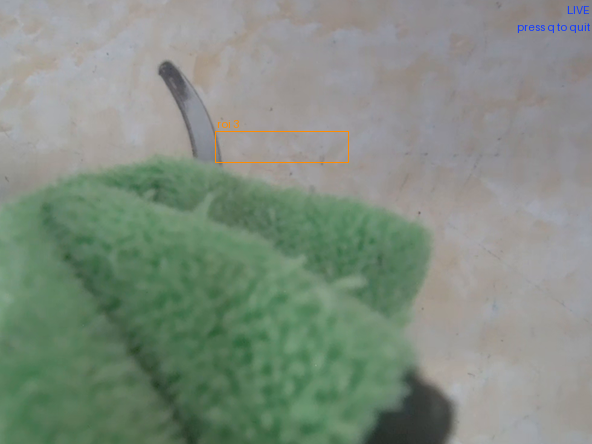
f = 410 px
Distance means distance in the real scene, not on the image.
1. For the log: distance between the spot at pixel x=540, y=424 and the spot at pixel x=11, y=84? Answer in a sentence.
Going straight from the spot at pixel x=540, y=424 to the spot at pixel x=11, y=84 covers 35.6 cm.
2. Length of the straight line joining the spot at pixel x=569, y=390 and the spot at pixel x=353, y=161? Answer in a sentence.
Going straight from the spot at pixel x=569, y=390 to the spot at pixel x=353, y=161 covers 16.1 cm.
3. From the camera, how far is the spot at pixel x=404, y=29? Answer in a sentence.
The distance between the lens and the spot at pixel x=404, y=29 is 24.3 cm.
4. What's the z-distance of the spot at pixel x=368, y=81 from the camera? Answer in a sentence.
Relative to the camera, the spot at pixel x=368, y=81 sits at a depth of 24.1 cm.
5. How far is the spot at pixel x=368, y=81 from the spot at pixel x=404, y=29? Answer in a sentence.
Between the spot at pixel x=368, y=81 and the spot at pixel x=404, y=29, the distance is 3.0 cm.
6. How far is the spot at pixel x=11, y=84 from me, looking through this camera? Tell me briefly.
The depth of the spot at pixel x=11, y=84 is 23.9 cm.
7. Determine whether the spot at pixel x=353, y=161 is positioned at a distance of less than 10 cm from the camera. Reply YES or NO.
NO
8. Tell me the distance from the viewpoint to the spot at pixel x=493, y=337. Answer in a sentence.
The spot at pixel x=493, y=337 appears at a camera distance of 23.3 cm.
